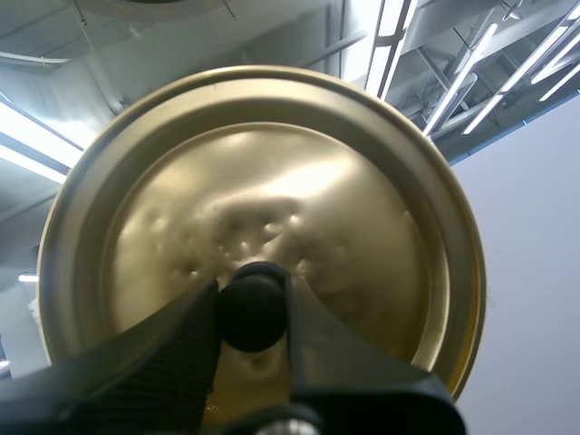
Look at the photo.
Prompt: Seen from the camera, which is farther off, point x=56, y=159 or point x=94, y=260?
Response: point x=56, y=159

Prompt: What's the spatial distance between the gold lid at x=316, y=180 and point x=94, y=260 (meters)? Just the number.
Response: 0.097

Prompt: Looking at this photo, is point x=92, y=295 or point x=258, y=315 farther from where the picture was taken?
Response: point x=92, y=295

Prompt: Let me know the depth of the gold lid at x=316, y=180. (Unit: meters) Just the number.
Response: 0.146

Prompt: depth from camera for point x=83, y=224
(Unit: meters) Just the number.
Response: 0.138

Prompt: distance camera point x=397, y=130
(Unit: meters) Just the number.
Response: 0.138

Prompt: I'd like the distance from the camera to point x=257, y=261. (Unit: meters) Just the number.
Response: 0.145

